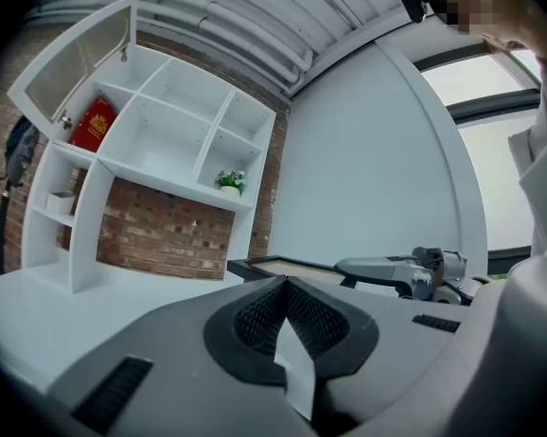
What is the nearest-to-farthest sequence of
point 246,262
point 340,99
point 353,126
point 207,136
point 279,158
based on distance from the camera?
point 246,262 < point 207,136 < point 353,126 < point 340,99 < point 279,158

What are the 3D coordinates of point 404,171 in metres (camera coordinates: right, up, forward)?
(0.564, 0.197, 0.457)

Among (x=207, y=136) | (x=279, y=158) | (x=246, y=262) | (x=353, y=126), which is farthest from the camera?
(x=279, y=158)

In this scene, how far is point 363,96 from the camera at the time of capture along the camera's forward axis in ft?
2.15

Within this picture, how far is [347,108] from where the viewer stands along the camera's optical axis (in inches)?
29.78

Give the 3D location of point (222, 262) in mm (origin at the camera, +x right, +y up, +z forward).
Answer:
(-335, -292, 910)

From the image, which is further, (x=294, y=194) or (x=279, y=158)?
(x=279, y=158)

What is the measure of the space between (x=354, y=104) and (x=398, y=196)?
0.73 meters

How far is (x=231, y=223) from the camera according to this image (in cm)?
95.8

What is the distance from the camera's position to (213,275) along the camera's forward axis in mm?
869

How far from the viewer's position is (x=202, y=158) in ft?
1.86

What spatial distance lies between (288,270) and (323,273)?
1.70 inches

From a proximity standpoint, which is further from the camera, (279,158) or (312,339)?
(279,158)

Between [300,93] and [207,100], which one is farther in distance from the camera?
[300,93]

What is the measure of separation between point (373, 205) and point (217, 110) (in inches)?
43.84

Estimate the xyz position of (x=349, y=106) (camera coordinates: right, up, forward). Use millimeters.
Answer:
(520, 780, 745)

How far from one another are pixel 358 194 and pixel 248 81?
4.895 feet

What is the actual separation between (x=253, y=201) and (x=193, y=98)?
2.694ft

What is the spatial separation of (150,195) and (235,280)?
26.36 inches

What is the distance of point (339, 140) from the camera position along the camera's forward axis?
0.78 meters

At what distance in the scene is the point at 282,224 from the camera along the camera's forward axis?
1041 millimetres

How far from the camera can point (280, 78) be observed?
3.416 feet

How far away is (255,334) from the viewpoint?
2.91 inches
